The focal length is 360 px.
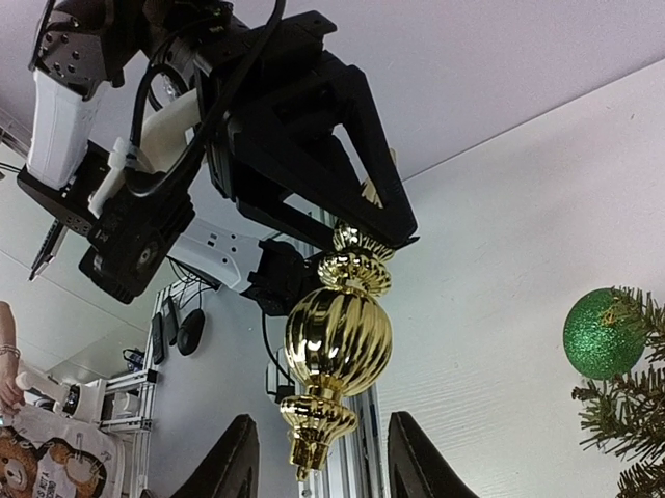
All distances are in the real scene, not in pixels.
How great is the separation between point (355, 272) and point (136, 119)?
109 millimetres

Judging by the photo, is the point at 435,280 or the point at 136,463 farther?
the point at 136,463

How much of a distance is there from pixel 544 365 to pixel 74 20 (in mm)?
502

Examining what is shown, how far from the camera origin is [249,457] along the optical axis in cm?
8.3

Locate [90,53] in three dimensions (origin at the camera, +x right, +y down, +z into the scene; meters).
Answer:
(-0.138, -0.116, 0.158)

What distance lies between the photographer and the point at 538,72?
43.6 centimetres

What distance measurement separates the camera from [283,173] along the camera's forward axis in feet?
0.44

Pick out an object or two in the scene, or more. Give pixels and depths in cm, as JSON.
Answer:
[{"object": "green glitter ball", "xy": [601, 332], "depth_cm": 20.5}]

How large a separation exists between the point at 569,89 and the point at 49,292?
2081mm

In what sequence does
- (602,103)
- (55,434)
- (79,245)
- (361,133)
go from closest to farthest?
(361,133)
(602,103)
(55,434)
(79,245)

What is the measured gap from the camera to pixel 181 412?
63.4 cm

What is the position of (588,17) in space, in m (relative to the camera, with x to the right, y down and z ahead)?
(0.392, -0.347, 0.351)

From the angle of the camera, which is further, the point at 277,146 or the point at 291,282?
the point at 291,282

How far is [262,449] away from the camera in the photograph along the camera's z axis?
483mm

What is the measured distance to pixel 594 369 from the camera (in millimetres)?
212

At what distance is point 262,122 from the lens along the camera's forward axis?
5.14 inches

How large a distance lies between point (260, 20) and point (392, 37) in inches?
6.81

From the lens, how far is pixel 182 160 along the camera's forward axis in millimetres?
130
